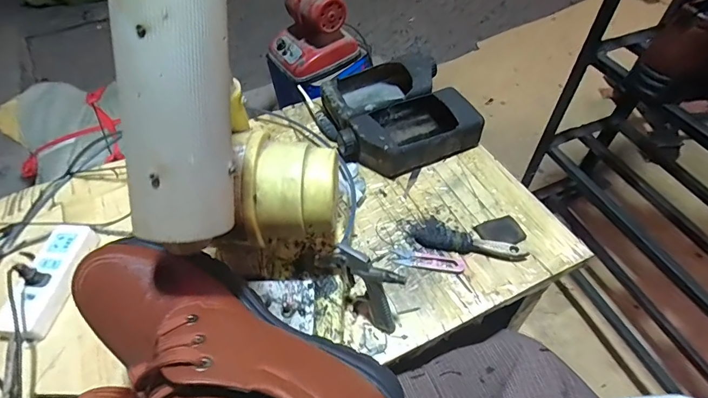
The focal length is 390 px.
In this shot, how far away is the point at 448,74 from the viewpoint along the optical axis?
1579 mm

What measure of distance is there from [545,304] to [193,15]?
1.082 meters

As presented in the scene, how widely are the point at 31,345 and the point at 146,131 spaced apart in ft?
1.472

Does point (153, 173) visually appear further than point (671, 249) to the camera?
No

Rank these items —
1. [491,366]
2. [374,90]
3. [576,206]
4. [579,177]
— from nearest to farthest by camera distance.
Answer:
[491,366] < [374,90] < [579,177] < [576,206]

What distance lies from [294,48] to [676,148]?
3.976 feet

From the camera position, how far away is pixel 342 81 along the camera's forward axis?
76.0 centimetres

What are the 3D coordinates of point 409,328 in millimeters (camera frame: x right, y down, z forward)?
(68, 160, 484)

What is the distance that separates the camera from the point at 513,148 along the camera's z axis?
1.472m

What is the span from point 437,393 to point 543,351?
14.5 cm

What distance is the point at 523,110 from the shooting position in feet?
5.071

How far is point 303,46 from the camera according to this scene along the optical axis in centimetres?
106.1

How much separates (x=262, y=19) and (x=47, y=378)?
180.5 cm

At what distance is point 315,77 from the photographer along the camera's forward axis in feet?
3.556

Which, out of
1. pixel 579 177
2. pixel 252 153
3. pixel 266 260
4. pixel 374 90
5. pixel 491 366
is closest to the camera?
pixel 252 153

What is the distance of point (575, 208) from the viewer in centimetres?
116.9

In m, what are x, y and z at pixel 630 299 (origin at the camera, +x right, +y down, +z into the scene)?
(0.689, 0.251, 0.977)

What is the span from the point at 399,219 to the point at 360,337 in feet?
0.609

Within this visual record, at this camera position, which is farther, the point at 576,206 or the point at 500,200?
the point at 576,206

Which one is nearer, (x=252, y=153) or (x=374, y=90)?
(x=252, y=153)

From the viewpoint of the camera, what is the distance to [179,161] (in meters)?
0.233

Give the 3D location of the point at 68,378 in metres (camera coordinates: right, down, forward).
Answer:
(-0.346, 0.217, 0.475)

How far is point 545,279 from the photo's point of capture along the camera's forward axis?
1.694ft
